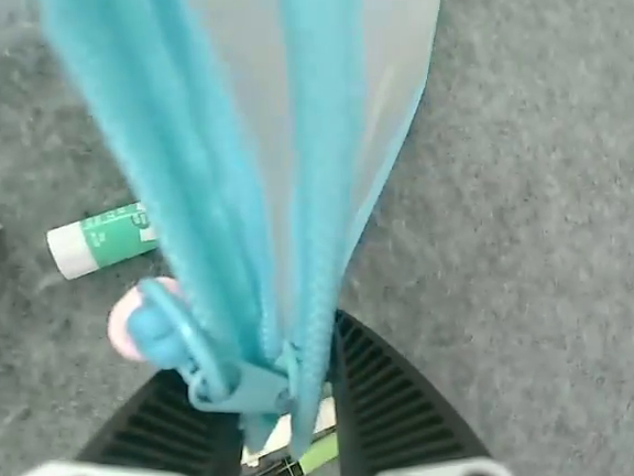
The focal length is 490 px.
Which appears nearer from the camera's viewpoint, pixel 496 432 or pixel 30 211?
pixel 30 211

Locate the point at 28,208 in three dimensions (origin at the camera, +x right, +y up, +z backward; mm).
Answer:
(-112, 11, -196)

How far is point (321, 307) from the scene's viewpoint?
0.364 ft

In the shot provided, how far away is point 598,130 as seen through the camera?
0.29 metres

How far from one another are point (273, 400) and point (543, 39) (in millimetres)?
268

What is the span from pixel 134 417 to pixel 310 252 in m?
0.05

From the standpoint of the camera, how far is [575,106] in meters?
0.29

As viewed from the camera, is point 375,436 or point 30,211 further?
point 30,211

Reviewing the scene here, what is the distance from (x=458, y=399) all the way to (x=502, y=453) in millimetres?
39

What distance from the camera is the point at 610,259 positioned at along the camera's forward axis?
0.29m

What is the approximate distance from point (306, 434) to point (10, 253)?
144mm

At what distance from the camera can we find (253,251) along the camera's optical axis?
0.11 m

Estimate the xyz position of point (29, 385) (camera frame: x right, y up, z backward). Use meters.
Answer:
(-0.110, -0.056, -0.193)

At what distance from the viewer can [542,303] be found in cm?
26.9

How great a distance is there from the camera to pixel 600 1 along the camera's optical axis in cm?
29.6

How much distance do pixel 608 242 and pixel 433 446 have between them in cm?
25.4

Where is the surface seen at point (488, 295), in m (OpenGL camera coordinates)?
(0.090, -0.030, -0.259)

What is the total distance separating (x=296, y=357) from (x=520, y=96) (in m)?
0.23

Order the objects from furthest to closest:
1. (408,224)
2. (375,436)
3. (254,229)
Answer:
(408,224) > (254,229) > (375,436)

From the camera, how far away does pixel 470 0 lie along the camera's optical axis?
268mm

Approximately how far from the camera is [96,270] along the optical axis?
20.2 cm

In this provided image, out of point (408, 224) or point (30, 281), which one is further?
point (408, 224)

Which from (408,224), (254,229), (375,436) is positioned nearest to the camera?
(375,436)
